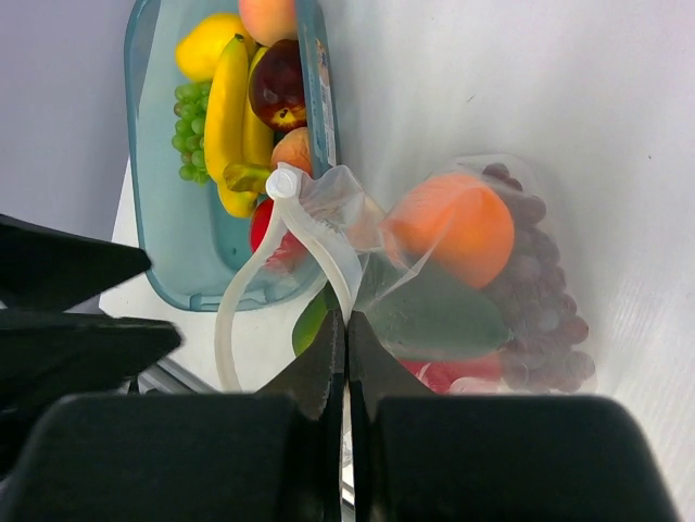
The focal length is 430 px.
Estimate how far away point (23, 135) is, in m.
0.541
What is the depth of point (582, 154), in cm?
33.2
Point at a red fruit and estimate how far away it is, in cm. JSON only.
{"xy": [276, 87], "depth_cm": 39.0}
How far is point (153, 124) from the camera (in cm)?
49.5
